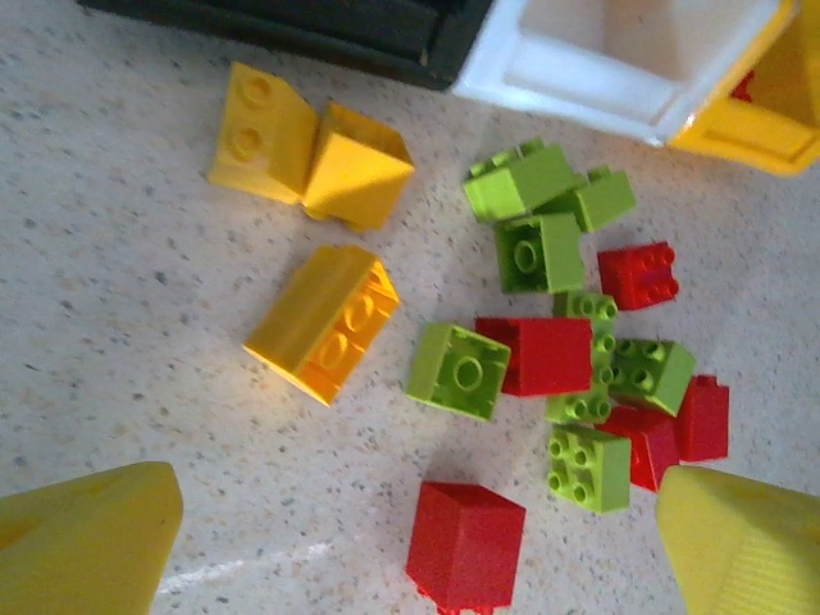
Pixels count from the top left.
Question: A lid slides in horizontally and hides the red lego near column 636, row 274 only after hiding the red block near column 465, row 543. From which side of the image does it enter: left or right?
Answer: left

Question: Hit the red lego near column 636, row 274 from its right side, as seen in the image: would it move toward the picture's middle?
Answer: yes

